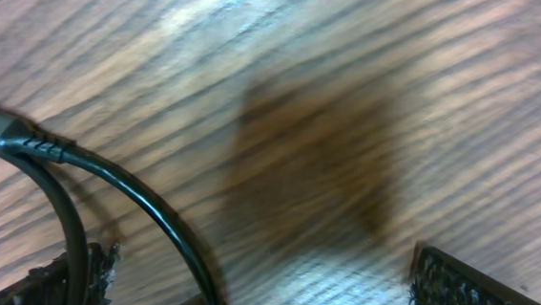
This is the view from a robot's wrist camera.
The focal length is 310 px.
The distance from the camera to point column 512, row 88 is 8.9 cm.
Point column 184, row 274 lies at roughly 10.3 cm from the camera.
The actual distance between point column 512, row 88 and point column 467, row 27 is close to 2.3 cm.
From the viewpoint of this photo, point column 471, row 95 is 9.0 cm away.
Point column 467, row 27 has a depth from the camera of 8.6 cm.
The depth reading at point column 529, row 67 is 8.8 cm.
